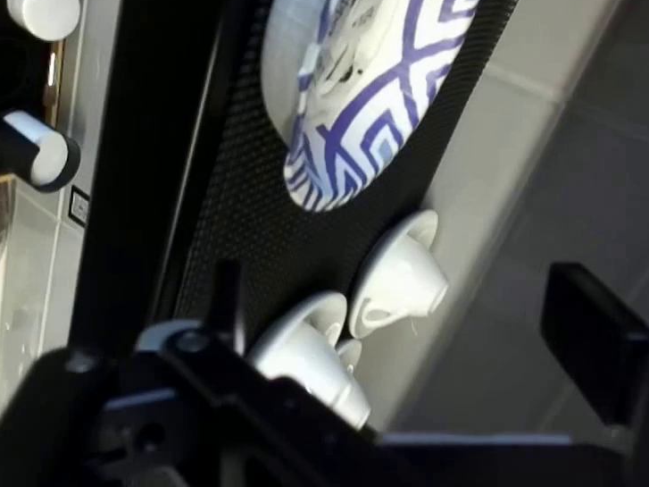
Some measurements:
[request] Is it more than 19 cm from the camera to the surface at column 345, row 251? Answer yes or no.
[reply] Yes
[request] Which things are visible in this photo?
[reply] White cups, saucers, a blue-and-white patterned item, a black textured surface, tiles and black gripper parts
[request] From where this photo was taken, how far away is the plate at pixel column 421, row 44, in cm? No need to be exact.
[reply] 31
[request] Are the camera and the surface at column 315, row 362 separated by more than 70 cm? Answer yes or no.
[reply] No
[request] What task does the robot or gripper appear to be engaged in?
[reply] Possibly handling cups and saucers
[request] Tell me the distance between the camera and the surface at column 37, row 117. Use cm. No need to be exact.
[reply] 72
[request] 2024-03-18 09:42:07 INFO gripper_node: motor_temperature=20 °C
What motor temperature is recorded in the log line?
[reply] The recorded motor temperature is 20 °C.
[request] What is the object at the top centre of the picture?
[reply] It is a rounded object with a white and blue geometric pattern.
